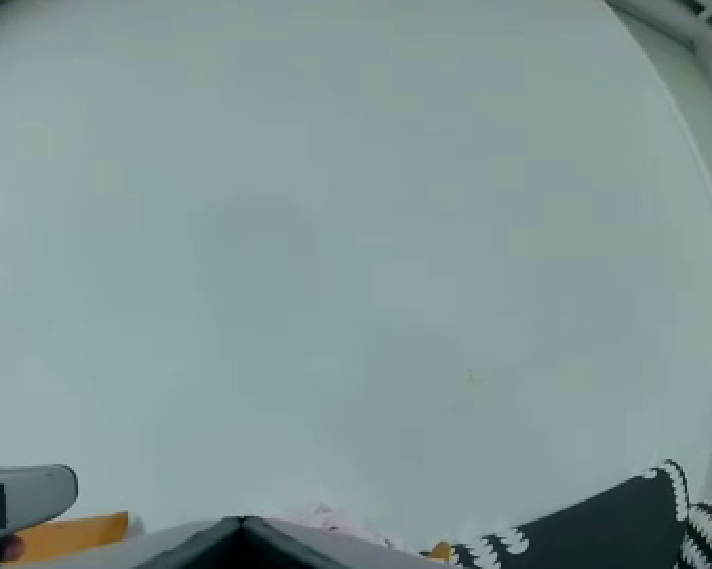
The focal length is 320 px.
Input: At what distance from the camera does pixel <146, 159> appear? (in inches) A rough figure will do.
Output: 21 inches
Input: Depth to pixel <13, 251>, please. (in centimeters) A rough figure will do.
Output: 43 centimeters
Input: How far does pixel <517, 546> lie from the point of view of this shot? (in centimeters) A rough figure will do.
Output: 45 centimeters
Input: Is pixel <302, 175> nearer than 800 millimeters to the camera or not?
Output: Yep
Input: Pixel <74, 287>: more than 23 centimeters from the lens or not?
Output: Yep
